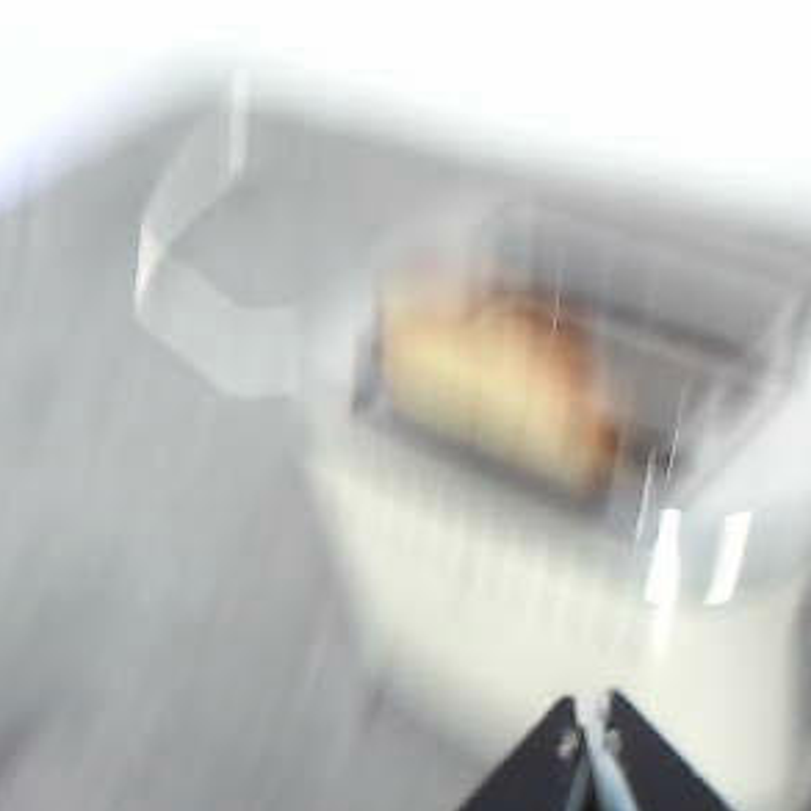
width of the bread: 59 millimeters
